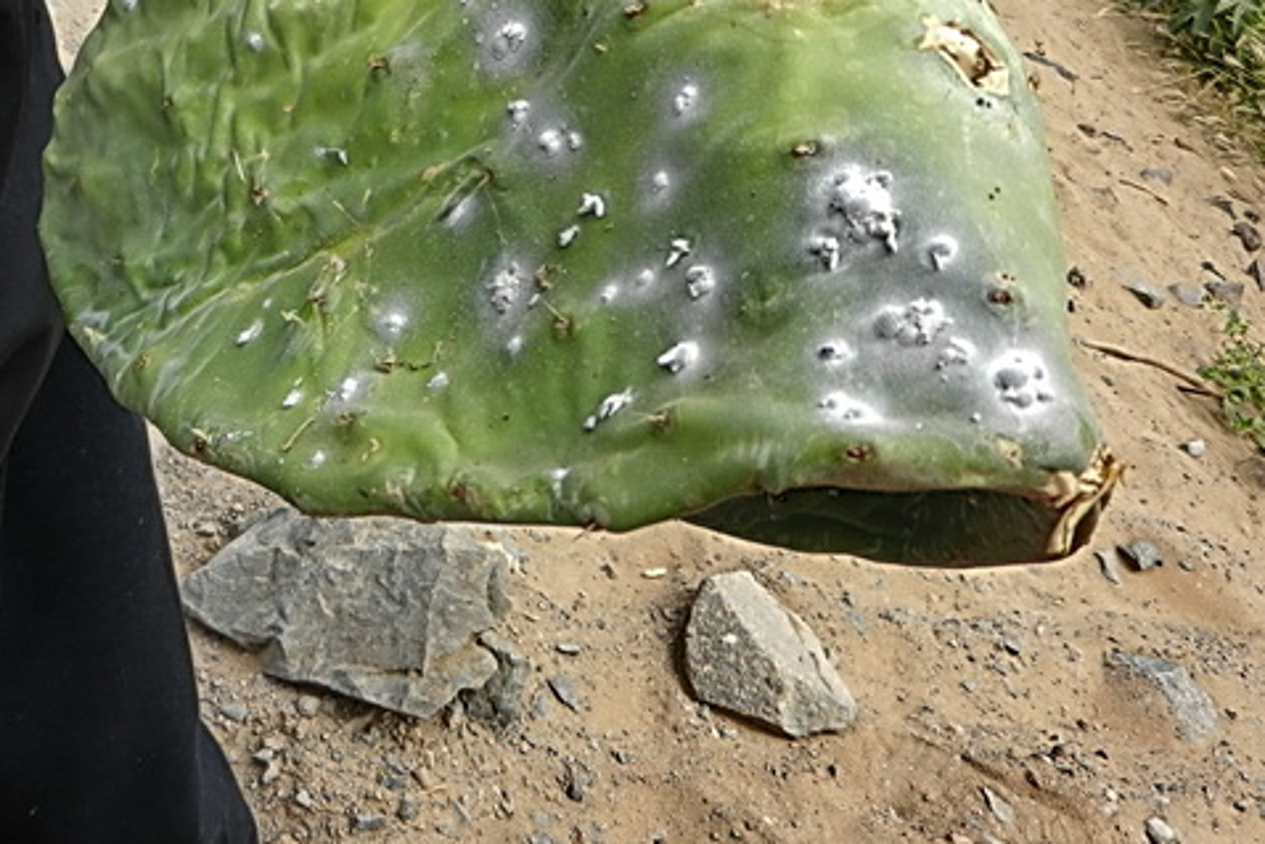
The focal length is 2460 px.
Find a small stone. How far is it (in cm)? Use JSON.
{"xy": [1171, 691], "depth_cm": 182.7}
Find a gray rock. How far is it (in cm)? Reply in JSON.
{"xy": [358, 604], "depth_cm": 167.7}
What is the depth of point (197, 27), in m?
1.009
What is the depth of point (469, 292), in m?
0.929
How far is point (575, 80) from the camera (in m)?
0.928
